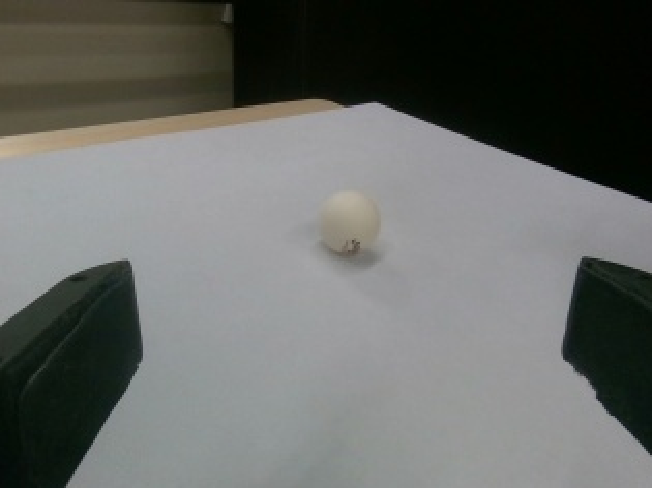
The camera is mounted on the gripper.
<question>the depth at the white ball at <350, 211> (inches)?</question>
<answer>The white ball at <350, 211> sits about 11 in away.</answer>
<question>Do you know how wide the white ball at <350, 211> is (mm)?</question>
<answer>Best guess: 36 mm.</answer>
